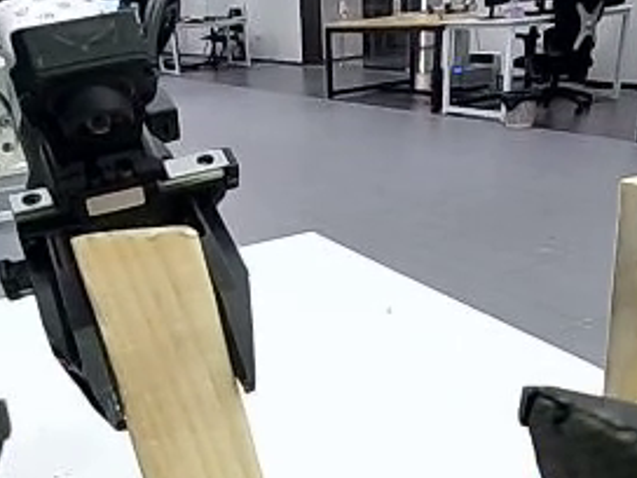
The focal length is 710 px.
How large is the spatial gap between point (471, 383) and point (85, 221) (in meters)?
0.36

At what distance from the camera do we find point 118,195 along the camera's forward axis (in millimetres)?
226

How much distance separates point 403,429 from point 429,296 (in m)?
0.21

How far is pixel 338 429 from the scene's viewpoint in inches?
18.44

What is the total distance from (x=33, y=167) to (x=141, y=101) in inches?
2.07

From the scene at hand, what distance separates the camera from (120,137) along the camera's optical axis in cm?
22.2

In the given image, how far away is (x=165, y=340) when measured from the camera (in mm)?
197

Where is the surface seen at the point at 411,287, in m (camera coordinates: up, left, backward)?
(-0.047, -0.087, -0.675)

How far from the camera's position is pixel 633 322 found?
21.4 centimetres

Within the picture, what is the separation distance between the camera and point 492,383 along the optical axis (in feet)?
1.67

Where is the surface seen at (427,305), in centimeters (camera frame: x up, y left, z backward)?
(-6.1, -9.7, -63.4)

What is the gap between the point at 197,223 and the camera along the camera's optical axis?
0.24m

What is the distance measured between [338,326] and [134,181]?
404mm

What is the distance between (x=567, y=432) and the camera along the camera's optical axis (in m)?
0.08

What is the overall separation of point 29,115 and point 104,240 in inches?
1.83

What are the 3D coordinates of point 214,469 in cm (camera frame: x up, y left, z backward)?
(-6.5, 2.9, -19.2)

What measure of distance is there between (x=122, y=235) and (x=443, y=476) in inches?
11.41

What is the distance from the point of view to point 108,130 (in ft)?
0.71
